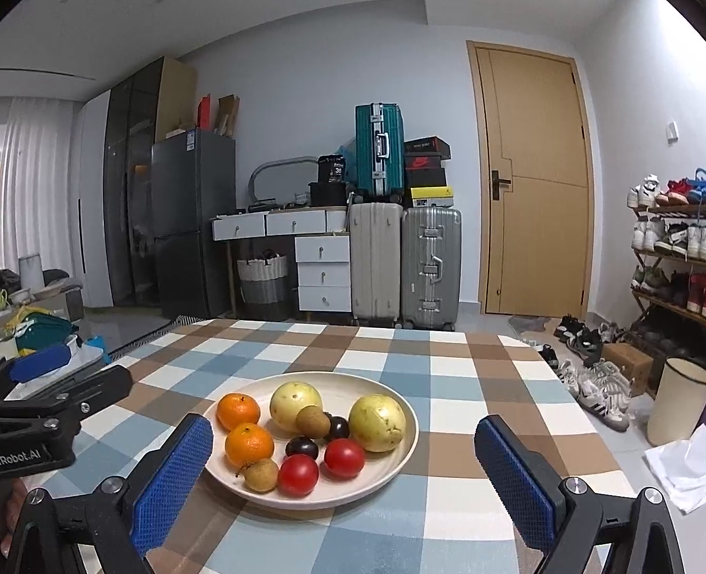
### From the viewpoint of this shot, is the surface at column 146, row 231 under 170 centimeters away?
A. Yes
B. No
B

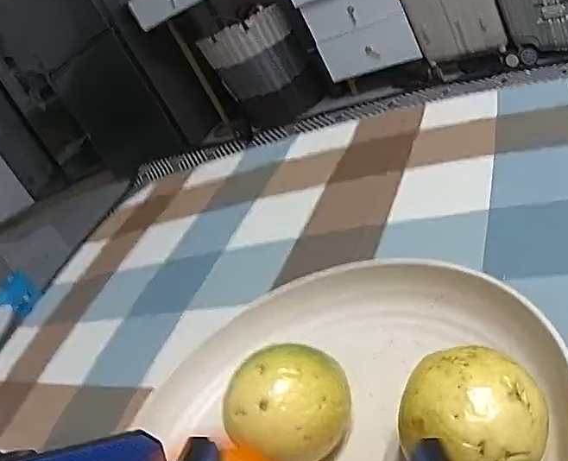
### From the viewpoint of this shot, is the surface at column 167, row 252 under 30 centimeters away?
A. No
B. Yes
A

